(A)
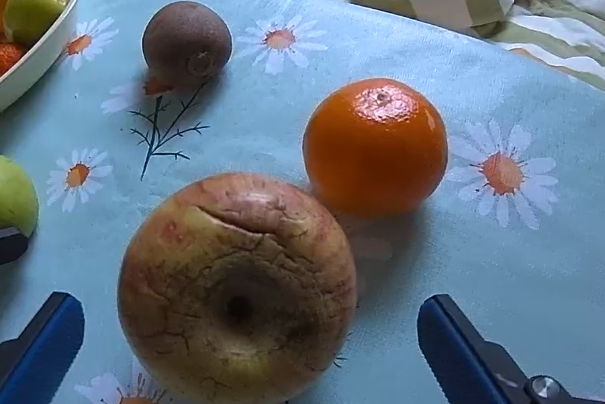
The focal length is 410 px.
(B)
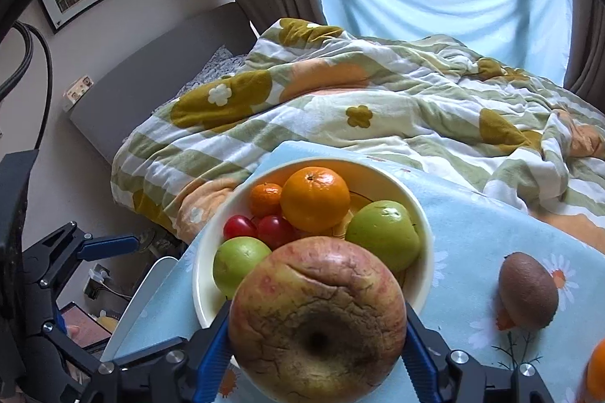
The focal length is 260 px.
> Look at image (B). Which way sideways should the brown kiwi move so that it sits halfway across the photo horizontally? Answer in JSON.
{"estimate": "left"}
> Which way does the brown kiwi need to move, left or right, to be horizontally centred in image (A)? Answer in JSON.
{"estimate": "right"}
